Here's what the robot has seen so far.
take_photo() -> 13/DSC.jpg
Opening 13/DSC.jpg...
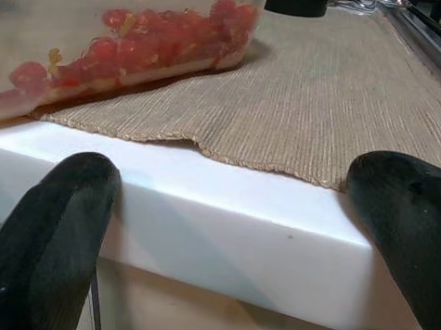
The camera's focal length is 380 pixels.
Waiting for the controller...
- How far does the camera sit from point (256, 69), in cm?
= 19.7
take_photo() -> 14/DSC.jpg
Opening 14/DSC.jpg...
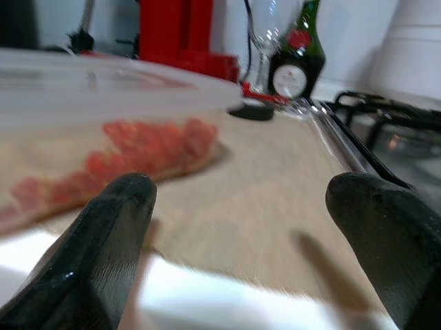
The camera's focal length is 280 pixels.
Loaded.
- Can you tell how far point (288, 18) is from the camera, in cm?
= 47.6
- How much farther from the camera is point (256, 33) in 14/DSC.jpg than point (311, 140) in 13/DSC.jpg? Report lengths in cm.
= 34.4
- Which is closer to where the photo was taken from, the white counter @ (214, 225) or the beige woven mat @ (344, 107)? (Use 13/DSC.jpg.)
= white counter
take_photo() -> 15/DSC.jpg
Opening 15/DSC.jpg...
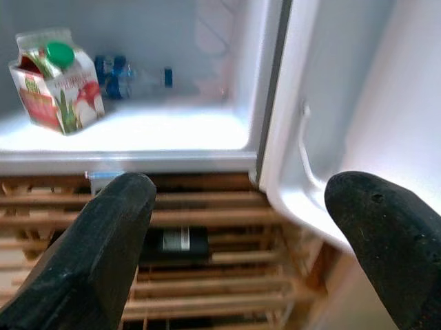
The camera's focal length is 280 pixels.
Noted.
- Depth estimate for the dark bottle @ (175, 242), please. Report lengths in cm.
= 45.9
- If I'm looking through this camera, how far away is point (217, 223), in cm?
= 30.9
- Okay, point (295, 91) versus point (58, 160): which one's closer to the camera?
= point (295, 91)
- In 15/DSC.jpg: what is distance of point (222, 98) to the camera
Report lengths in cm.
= 47.5
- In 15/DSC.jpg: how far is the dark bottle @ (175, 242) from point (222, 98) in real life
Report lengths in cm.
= 25.5
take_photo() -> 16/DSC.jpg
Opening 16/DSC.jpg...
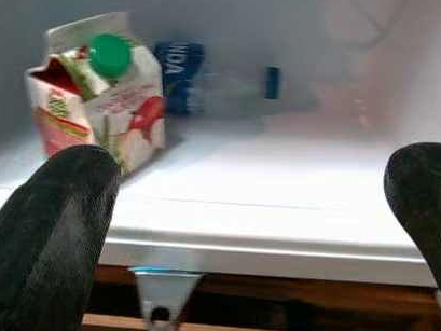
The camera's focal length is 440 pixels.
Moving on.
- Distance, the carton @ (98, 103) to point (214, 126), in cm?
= 13.5
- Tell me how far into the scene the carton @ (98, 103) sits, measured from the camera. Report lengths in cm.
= 27.9
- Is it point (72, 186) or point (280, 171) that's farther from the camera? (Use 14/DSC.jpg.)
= point (280, 171)
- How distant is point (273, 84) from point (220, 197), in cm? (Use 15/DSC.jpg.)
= 14.2
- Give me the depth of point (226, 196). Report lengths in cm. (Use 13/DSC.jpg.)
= 10.8
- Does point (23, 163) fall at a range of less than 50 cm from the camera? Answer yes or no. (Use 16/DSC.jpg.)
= Yes
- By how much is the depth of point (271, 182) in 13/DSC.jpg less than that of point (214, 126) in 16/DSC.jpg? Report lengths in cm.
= 27.8
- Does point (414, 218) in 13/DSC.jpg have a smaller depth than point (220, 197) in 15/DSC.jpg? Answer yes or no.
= Yes
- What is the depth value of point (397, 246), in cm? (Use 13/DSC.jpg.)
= 8.4
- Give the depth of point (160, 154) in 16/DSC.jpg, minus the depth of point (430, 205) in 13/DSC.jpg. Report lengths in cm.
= 27.7
